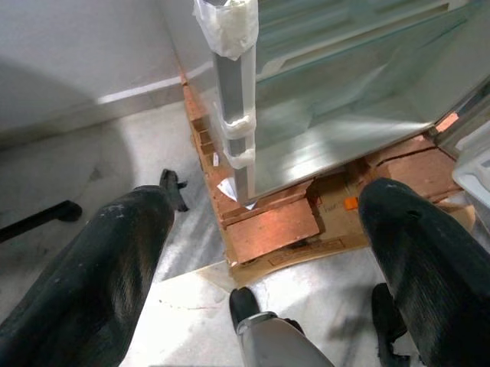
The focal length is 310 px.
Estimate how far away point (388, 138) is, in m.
0.587
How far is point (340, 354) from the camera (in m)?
0.685
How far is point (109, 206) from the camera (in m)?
0.076
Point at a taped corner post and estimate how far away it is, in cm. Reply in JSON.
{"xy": [228, 24], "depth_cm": 17.1}
